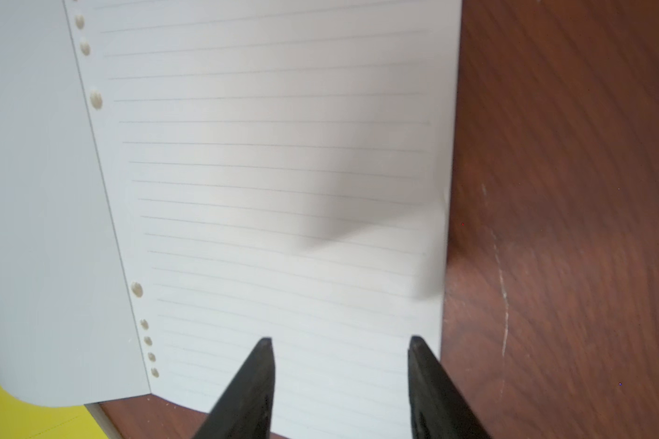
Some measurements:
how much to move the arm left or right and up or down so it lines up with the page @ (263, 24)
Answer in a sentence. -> You point straight at the page @ (263, 24) after moving 3.0 cm to the left and 8.4 cm up.
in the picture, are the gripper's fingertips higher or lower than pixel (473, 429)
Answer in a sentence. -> The gripper's fingertips are higher in the picture.
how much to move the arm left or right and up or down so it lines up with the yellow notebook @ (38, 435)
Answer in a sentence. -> You point straight at the yellow notebook @ (38, 435) after moving 22.1 cm to the left and 16.4 cm down.
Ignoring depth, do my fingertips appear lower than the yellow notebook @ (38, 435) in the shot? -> No.
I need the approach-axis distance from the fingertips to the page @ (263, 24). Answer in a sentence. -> To be level with the page @ (263, 24), the gripper must still advance 5.7 cm.
